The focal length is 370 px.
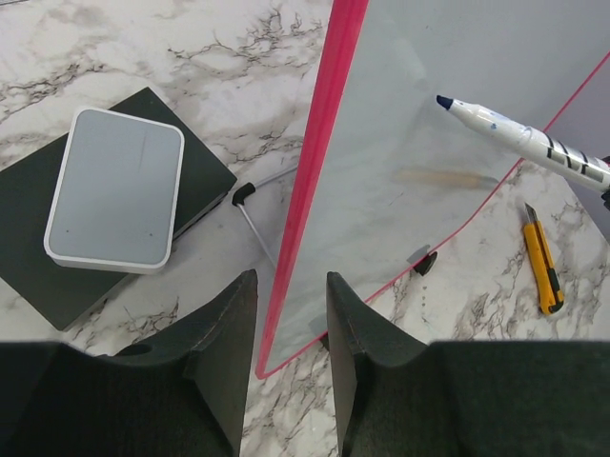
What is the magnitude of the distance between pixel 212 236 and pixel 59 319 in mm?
131

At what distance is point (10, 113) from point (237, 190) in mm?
181

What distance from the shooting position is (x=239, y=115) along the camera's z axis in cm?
36.8

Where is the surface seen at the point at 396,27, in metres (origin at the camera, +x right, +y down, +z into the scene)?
(0.020, -0.048, 0.086)

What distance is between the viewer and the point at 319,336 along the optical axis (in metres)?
0.325

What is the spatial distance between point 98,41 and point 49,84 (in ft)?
0.199

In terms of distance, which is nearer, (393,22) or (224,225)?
(393,22)

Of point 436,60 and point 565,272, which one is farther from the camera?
point 565,272

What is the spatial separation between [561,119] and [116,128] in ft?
2.094

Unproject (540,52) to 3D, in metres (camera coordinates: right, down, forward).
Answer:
(0.109, -0.085, 0.173)

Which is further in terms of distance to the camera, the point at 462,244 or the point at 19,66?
the point at 462,244

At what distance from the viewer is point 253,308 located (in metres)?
0.138

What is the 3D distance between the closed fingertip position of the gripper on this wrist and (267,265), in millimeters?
196

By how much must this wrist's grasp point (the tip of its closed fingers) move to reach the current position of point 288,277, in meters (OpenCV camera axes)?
(-0.002, 0.000, 0.010)

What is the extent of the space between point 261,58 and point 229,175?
0.561ft

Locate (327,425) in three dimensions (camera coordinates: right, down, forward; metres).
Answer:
(0.017, 0.170, 0.328)

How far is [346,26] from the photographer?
0.074m

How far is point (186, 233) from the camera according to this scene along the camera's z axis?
317 millimetres

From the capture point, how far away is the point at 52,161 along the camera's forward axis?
9.57 inches

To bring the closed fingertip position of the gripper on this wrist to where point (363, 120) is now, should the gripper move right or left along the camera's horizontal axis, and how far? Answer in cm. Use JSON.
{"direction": "right", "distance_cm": 2.3}

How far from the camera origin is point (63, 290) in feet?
0.750

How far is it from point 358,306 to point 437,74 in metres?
0.077

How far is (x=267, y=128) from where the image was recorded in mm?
379

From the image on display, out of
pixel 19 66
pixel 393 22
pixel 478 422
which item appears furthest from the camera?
pixel 19 66

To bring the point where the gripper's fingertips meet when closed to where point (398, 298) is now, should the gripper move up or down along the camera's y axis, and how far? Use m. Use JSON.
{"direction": "down", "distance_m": 0.051}

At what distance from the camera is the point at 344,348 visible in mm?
81

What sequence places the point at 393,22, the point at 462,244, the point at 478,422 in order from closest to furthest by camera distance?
the point at 478,422, the point at 393,22, the point at 462,244
